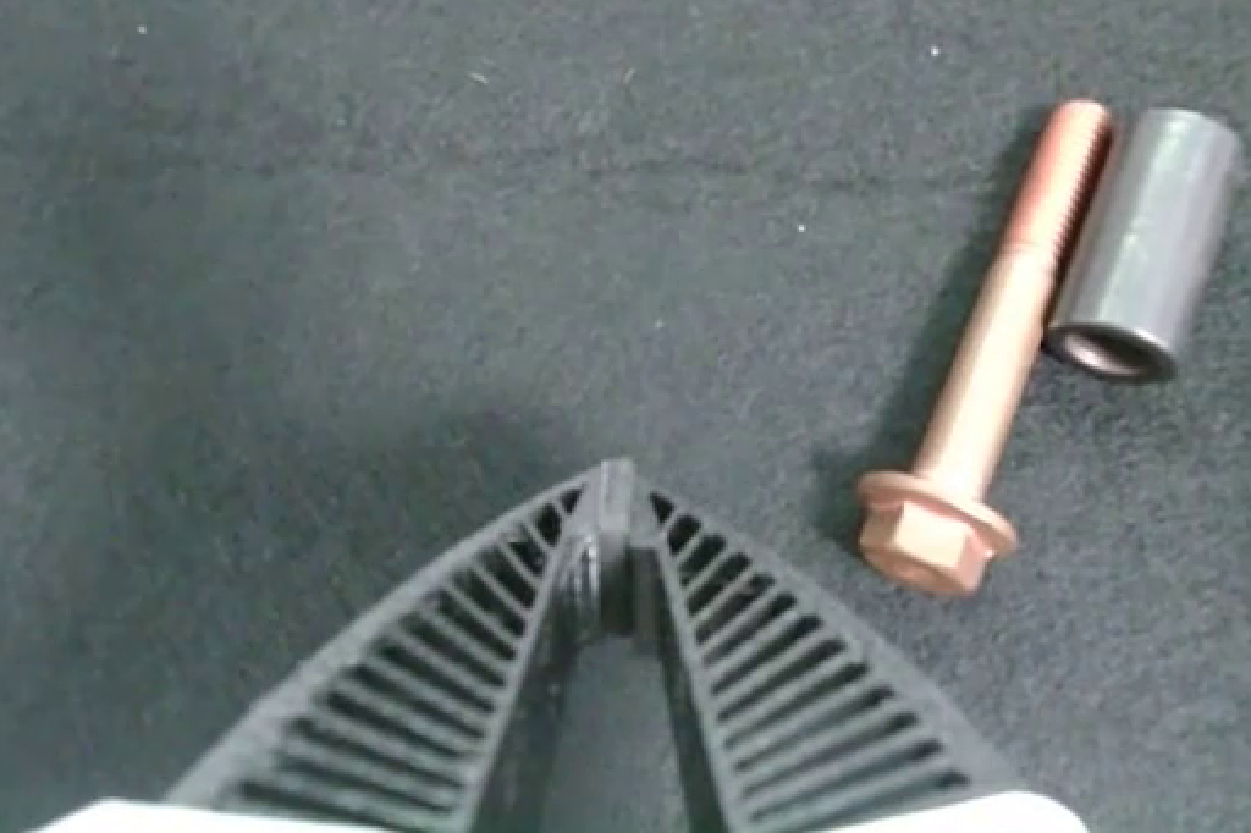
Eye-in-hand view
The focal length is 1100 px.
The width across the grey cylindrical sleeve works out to 0.017 m.
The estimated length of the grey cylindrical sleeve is 0.037 m.
